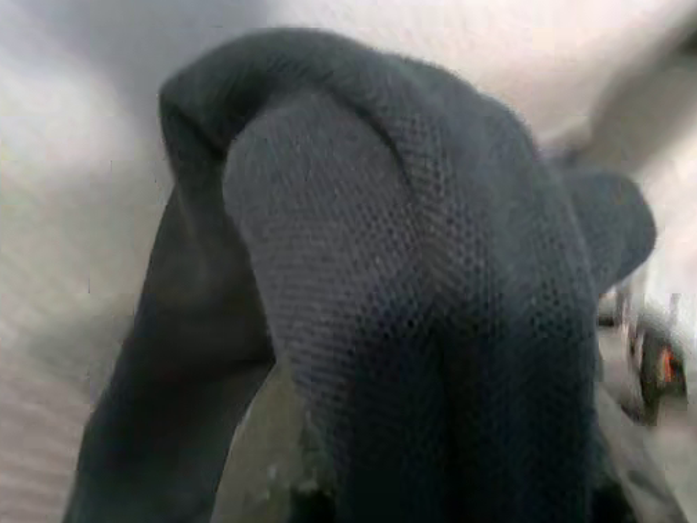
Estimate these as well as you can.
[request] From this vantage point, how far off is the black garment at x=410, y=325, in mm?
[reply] 54 mm
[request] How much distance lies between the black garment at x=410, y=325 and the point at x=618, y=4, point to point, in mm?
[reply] 247 mm
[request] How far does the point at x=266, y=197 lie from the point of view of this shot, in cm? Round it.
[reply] 6 cm
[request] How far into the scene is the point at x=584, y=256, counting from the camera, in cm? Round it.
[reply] 6 cm
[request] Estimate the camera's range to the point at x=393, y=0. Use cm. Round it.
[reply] 17 cm
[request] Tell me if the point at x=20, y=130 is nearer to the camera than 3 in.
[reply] Nope
